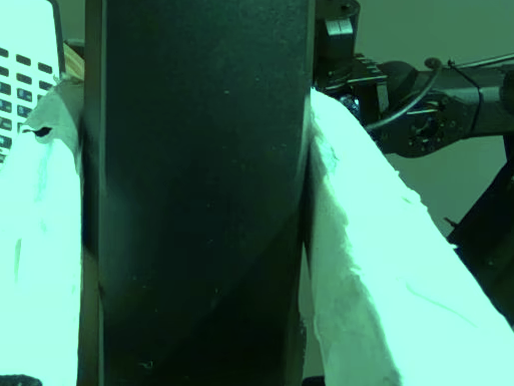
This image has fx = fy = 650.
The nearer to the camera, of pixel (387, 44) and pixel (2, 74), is pixel (2, 74).
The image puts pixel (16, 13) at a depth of 517 mm.
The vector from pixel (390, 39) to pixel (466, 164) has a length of 224 mm.
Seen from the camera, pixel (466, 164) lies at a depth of 1018 mm.
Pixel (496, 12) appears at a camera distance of 987 mm.
